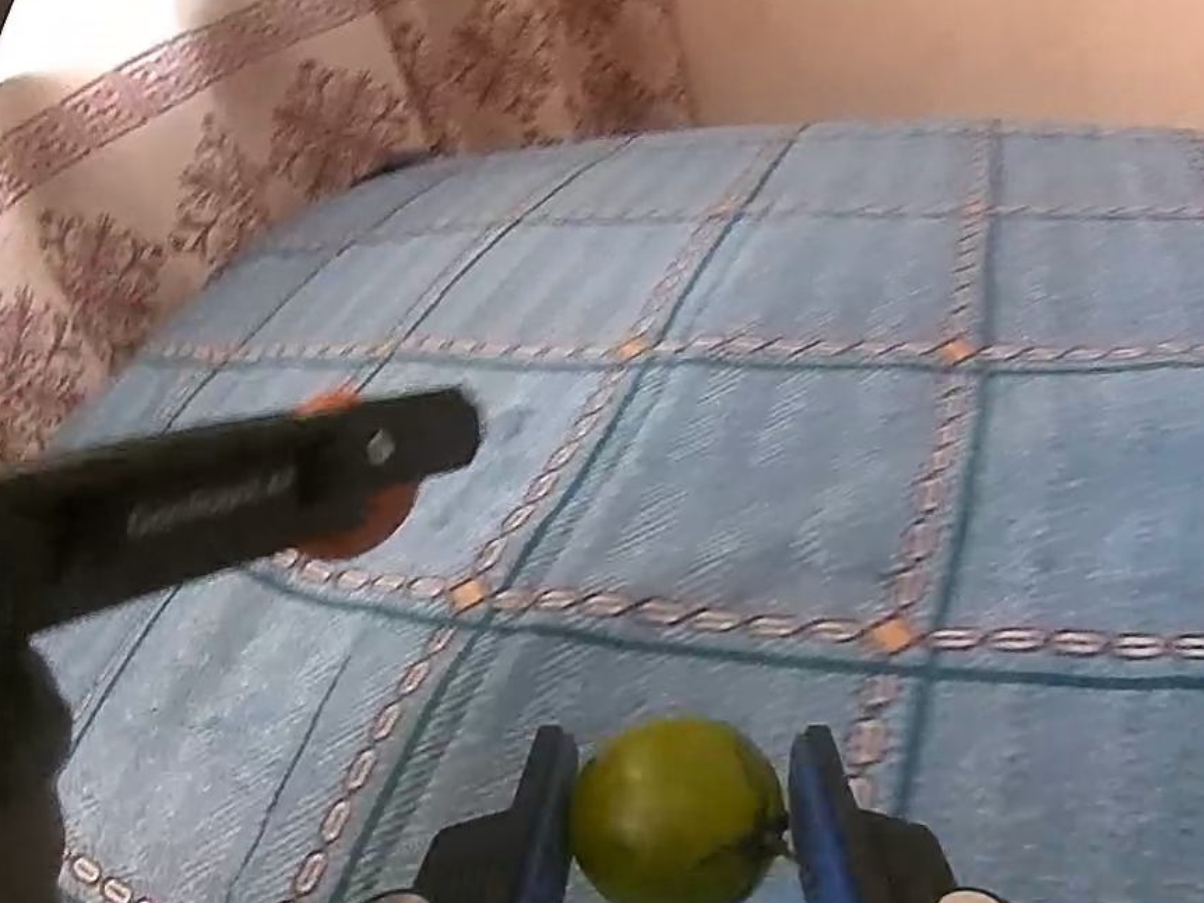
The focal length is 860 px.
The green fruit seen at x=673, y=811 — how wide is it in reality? About 28 mm, judging by the image.
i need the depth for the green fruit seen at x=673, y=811 The depth is 104 mm.
